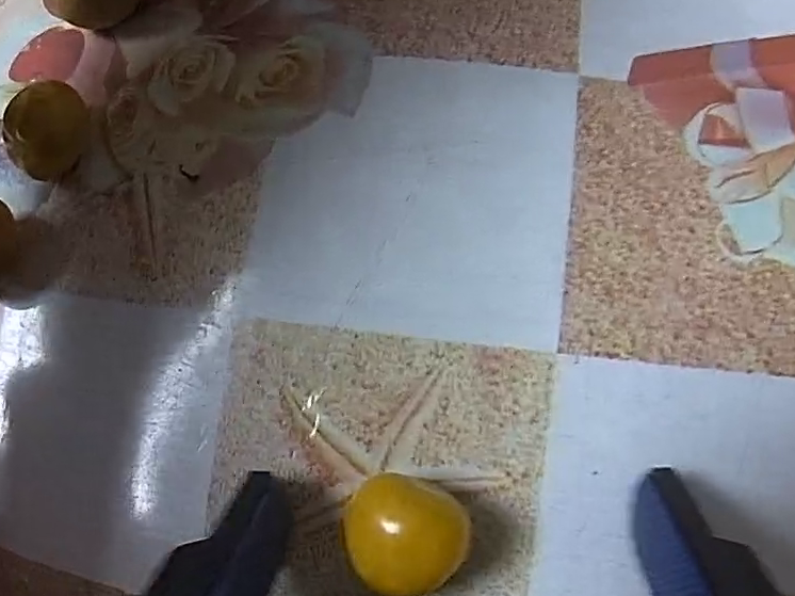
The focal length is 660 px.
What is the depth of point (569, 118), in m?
0.139
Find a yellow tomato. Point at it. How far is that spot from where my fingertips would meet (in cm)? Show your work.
Where the fingertips would meet: pixel (463, 498), depth ≈ 12.9 cm
Yellow tomato: pixel (406, 530), depth ≈ 10.4 cm
Forward = object depth - fingertip depth = 10.4 - 12.9 = -2.5 cm
Right of the fingertips ≈ -1.0 cm
Down from the fingertips ≈ -0.1 cm
Straight-line distance = sqrt(forward^2 + right^2 + down^2) = sqrt((-2.5)^2 + (-1.0)^2 + (-0.1)^2) = 2.7 cm
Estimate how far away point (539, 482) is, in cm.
12.4
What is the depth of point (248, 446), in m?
0.125
